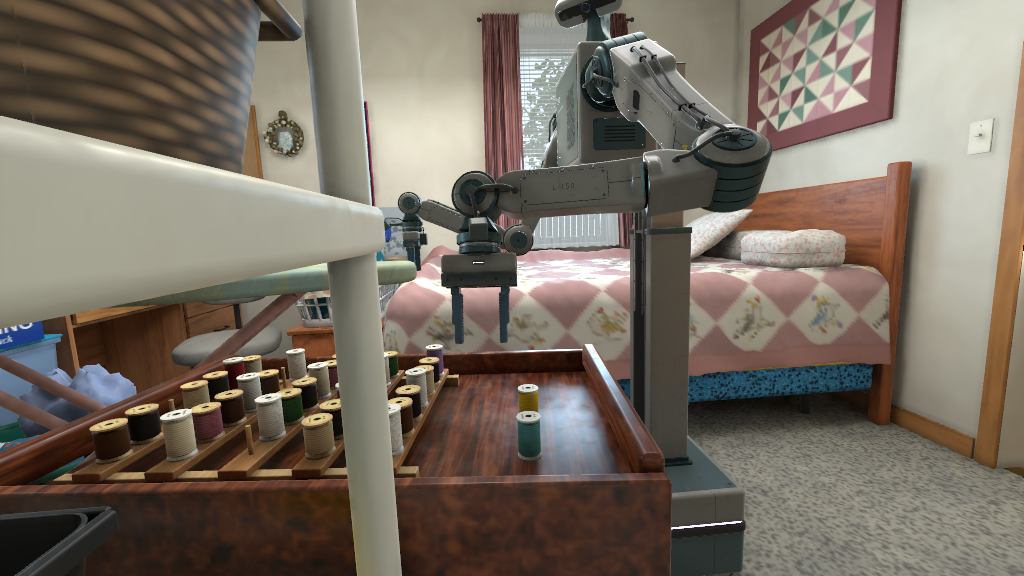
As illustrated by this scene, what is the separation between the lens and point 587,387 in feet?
2.356

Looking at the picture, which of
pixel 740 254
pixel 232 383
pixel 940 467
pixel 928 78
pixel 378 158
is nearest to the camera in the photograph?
pixel 232 383

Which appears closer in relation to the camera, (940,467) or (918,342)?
(940,467)

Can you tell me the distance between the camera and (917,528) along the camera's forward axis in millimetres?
1264

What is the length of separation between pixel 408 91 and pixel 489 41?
607mm

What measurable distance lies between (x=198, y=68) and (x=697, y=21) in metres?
3.442

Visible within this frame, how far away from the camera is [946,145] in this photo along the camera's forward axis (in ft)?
5.417

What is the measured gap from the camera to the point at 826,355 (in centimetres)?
181.3

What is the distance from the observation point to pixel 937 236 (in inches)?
66.89

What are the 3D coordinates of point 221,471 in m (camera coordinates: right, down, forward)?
(-0.308, 0.195, 0.448)

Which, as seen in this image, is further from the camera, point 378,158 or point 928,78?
point 378,158

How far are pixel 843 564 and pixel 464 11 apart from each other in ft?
10.566

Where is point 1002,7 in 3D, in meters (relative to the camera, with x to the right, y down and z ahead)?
(1.692, -0.968, 1.458)

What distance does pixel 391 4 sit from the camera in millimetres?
2688

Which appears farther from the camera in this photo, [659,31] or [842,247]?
[659,31]

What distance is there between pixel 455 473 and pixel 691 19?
132.40 inches

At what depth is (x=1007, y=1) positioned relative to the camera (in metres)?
1.444

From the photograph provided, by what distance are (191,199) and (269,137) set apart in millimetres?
3124

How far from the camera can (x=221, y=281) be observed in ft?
0.399

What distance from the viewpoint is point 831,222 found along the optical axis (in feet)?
6.899

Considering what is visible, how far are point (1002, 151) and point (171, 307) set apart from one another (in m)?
3.657

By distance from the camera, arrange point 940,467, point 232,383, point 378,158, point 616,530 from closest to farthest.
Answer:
point 616,530 → point 232,383 → point 940,467 → point 378,158

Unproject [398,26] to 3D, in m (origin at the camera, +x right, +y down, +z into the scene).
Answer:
(-0.727, -1.676, 2.708)
